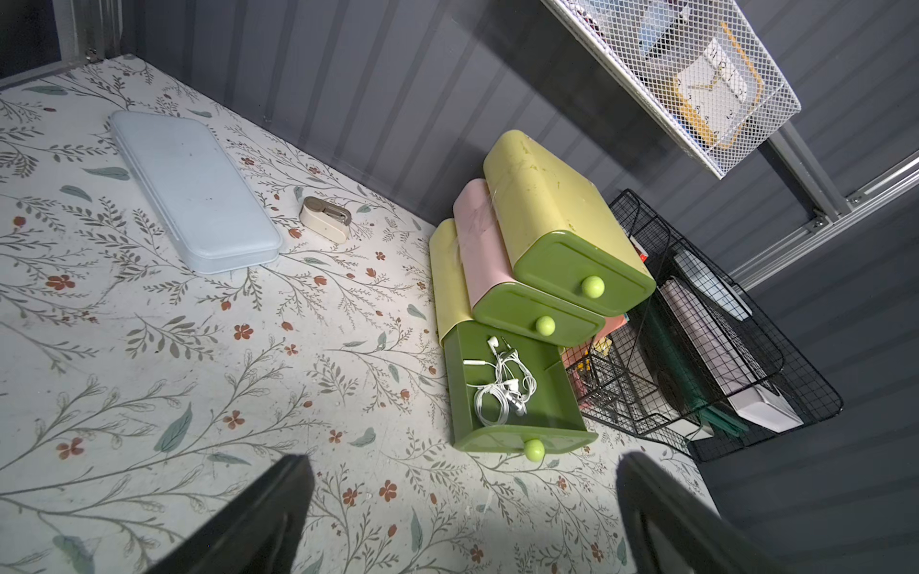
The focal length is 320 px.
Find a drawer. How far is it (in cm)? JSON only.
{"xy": [572, 256], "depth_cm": 33.3}
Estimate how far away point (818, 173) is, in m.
0.57
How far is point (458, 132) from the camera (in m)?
0.55
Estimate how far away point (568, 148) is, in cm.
56.8
